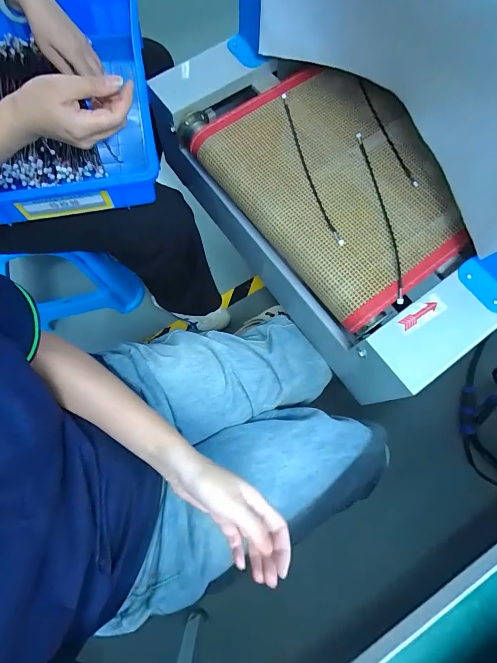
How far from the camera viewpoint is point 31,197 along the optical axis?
1.561ft

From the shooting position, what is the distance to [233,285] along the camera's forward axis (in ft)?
3.639

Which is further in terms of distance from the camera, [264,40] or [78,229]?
[264,40]

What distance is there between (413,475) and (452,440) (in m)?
0.147

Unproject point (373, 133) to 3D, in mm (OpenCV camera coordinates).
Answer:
(197, -318, 564)

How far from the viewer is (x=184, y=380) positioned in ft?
1.705

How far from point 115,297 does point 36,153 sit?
1.606ft

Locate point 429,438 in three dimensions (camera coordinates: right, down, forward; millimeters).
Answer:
(516, 302, 1098)

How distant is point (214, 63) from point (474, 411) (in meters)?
1.054

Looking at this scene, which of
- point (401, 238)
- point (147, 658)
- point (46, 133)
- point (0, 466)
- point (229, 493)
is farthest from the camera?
point (147, 658)

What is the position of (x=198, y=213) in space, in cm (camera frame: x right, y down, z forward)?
(-12.6, -29.3, 85.7)

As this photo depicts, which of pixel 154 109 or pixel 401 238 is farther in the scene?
pixel 154 109

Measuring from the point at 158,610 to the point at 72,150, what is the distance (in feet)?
2.134

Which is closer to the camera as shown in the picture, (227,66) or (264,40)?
(227,66)

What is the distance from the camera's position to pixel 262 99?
57.7 centimetres

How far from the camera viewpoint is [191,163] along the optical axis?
61.3cm

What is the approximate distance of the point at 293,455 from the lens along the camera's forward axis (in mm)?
533

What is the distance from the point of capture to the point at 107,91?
37.6 cm

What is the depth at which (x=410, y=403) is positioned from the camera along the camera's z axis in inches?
44.80

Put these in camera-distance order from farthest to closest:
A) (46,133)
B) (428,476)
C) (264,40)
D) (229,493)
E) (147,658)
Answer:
1. (428,476)
2. (264,40)
3. (147,658)
4. (46,133)
5. (229,493)

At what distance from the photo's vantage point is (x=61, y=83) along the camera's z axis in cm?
35.6

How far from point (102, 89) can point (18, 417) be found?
35.1 cm

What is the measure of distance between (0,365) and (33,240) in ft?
1.353
